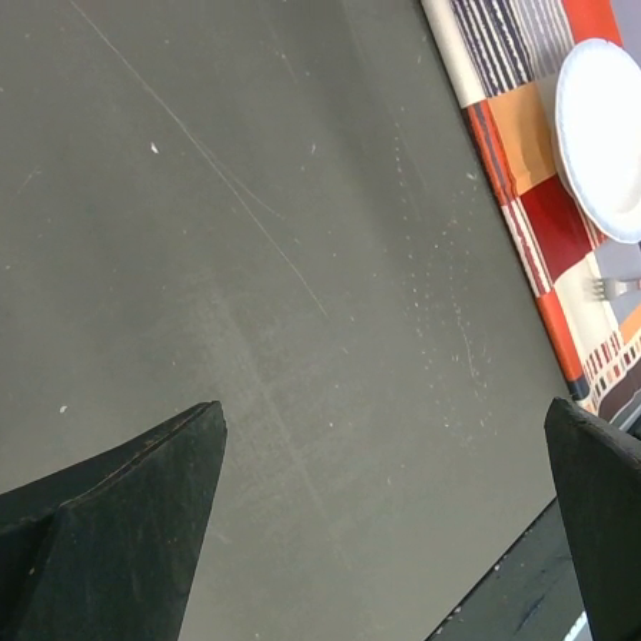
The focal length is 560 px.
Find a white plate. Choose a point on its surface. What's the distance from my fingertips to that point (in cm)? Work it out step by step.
Where the fingertips would meet: pixel (382, 416), depth: about 14.9 cm
White plate: pixel (611, 139), depth: about 59.0 cm
Ahead = object depth - fingertip depth = 59.0 - 14.9 = 44.1 cm
Right of the fingertips: about 24.6 cm
Down from the fingertips: about -23.7 cm
Distance = sqrt(ahead^2 + right^2 + down^2) = sqrt(44.1^2 + 24.6^2 + (-23.7)^2) = 55.8 cm
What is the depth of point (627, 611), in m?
0.099
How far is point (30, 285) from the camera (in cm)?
29.1
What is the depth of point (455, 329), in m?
0.473
